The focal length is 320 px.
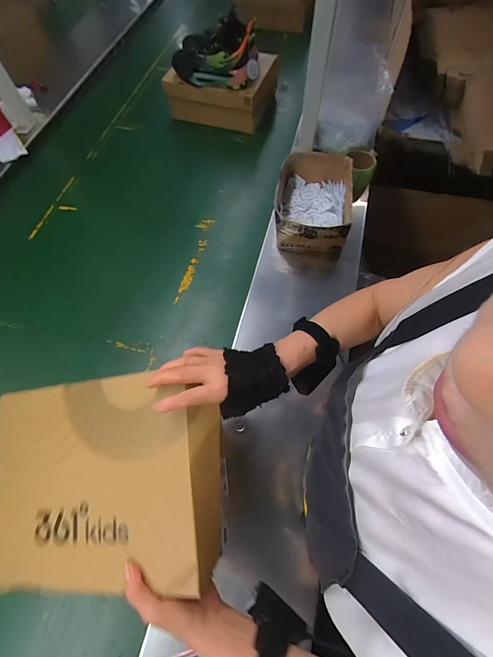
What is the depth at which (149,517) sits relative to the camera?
0.361m

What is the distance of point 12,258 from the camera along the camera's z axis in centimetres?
88.3

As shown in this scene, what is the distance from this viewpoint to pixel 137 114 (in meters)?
1.022

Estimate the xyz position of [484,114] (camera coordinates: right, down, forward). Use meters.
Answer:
(0.752, -0.678, 1.001)

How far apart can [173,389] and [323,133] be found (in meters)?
0.806

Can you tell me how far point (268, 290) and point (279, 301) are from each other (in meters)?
0.049

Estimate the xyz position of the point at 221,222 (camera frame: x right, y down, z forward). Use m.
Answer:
(-0.070, -0.291, 0.868)

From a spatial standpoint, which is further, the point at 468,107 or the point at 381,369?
the point at 468,107

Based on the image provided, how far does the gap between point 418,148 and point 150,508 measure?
3.768 ft

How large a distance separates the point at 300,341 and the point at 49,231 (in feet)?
2.746

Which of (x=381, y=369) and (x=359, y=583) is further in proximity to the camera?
(x=381, y=369)

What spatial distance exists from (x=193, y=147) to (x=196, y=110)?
0.144m

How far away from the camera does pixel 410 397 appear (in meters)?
0.194

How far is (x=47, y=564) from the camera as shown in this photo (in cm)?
37.8

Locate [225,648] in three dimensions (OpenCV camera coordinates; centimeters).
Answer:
(-2.1, 32.8, 32.3)

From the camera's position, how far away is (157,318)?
0.735 metres

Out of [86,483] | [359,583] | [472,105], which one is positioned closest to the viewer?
[359,583]

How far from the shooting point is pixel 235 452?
726 mm

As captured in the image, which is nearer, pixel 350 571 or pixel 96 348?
pixel 350 571

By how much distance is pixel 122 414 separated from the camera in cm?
39.1

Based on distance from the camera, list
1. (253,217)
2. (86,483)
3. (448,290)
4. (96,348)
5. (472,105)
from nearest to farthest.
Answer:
1. (448,290)
2. (86,483)
3. (96,348)
4. (253,217)
5. (472,105)

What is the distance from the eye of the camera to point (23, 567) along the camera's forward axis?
0.384m

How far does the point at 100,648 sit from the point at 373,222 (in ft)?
4.369
